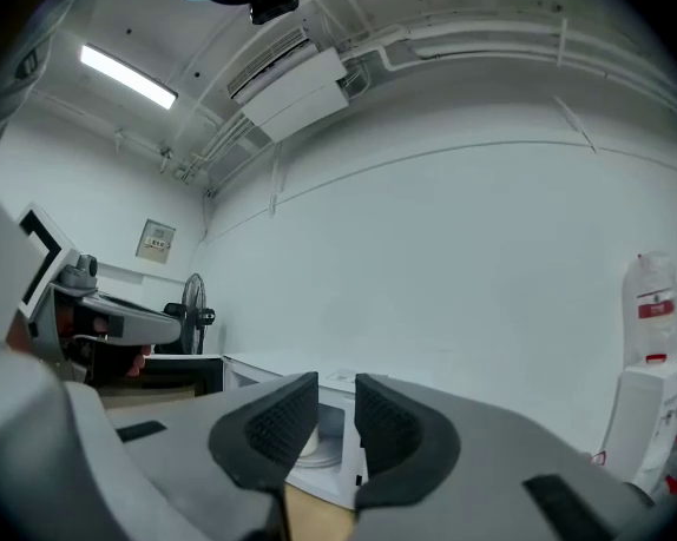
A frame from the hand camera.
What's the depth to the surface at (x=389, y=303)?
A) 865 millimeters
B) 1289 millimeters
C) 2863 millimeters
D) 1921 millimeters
A) 865 millimeters
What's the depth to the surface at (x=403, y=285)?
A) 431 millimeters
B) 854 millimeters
B) 854 millimeters
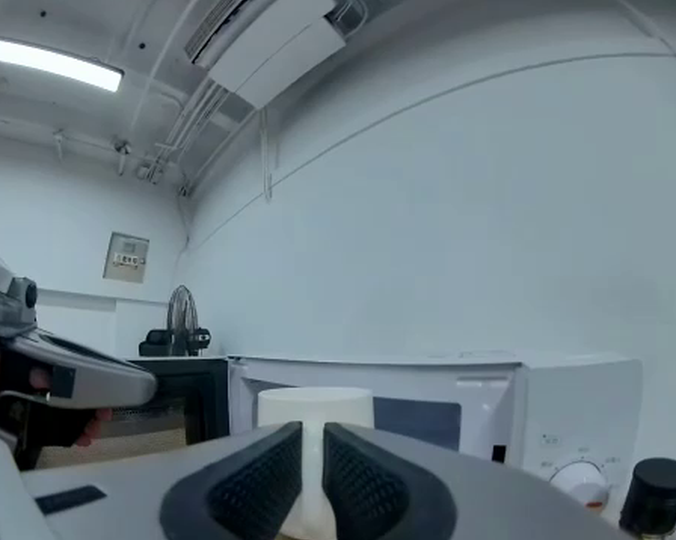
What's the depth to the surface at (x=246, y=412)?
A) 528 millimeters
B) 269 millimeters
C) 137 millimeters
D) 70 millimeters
B) 269 millimeters
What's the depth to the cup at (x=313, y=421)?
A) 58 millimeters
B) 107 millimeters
B) 107 millimeters
